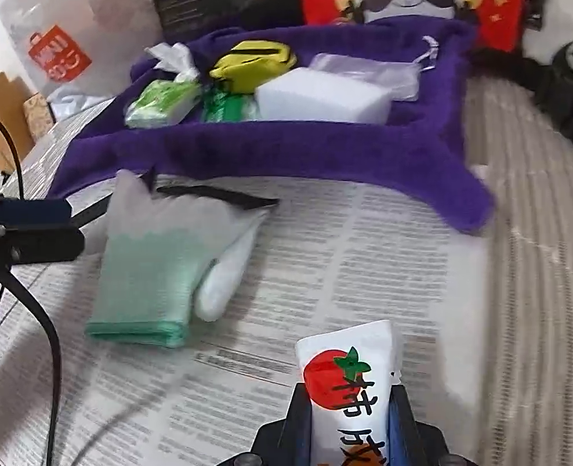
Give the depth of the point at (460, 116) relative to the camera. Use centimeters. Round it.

20 cm.

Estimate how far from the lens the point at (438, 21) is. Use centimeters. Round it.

28 cm.

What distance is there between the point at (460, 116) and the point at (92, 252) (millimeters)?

263 mm.

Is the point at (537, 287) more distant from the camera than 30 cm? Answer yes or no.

No.

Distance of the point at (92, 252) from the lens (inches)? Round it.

9 in.

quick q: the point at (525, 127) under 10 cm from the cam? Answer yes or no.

No.

